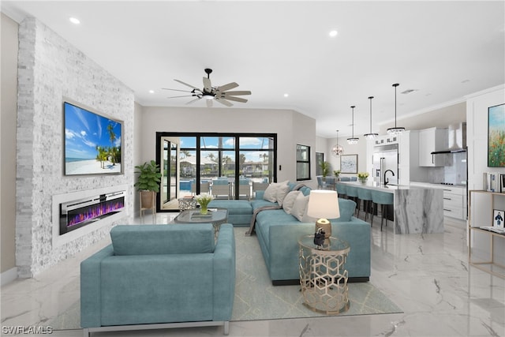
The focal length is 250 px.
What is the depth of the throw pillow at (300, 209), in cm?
329.7
